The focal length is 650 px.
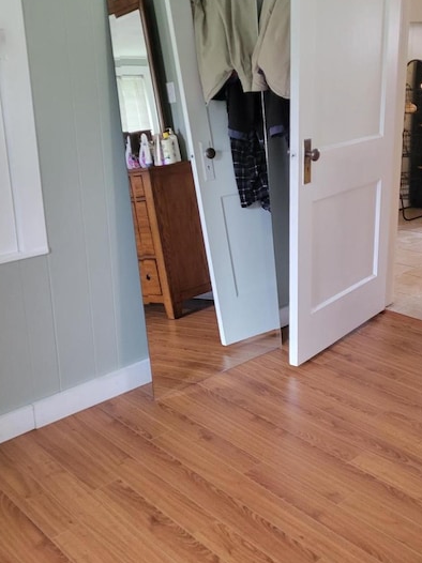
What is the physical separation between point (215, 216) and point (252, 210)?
0.22 m

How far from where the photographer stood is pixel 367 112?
2843 mm

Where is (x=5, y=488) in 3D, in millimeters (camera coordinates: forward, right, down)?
(2073, -644, 649)

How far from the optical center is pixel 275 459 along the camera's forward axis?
2.17m

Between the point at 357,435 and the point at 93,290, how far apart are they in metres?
1.08

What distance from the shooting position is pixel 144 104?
2.33 m

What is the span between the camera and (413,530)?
1.85 meters

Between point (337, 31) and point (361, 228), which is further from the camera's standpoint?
point (361, 228)

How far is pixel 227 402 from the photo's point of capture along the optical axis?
2.53 metres

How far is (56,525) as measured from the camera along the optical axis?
1.91m

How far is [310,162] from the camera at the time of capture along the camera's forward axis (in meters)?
2.52

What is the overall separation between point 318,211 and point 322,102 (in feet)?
1.44

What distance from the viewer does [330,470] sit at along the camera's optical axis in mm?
2111

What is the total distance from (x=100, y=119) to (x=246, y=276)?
3.21ft

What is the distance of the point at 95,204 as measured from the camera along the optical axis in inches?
92.6

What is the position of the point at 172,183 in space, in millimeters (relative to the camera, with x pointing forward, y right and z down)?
(2490, -147, -379)

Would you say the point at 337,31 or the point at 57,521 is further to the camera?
the point at 337,31

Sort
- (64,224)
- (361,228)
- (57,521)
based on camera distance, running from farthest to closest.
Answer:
(361,228), (64,224), (57,521)

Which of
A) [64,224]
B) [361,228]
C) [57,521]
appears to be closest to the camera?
[57,521]

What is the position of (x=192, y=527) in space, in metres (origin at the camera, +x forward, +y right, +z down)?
(1.88, -0.05, 0.70)

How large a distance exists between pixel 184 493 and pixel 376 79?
1940mm

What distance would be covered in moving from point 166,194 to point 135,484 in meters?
1.06
